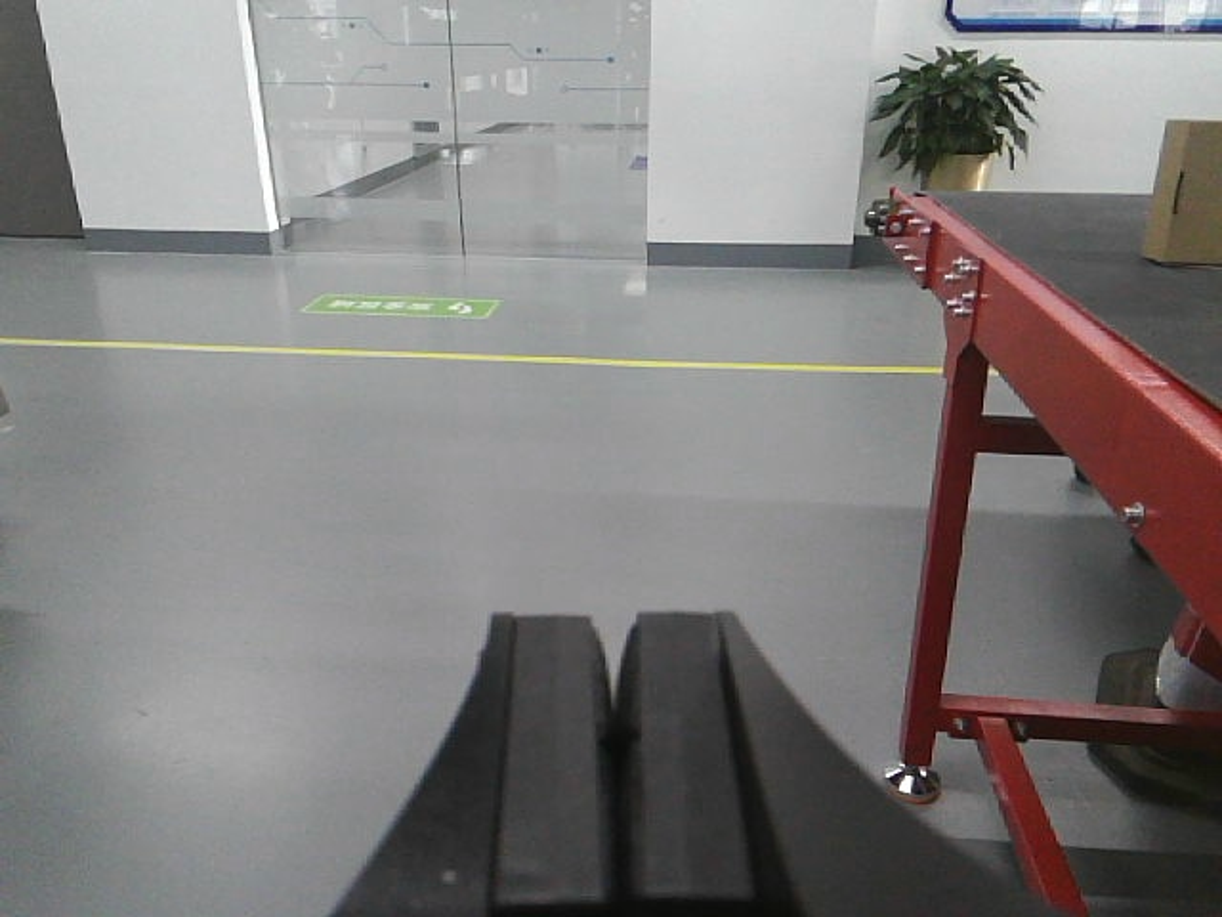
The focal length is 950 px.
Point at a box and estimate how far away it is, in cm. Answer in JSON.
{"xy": [1186, 209], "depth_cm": 108.9}
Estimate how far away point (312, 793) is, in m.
1.347
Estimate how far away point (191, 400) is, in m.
2.724
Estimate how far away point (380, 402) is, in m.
2.709
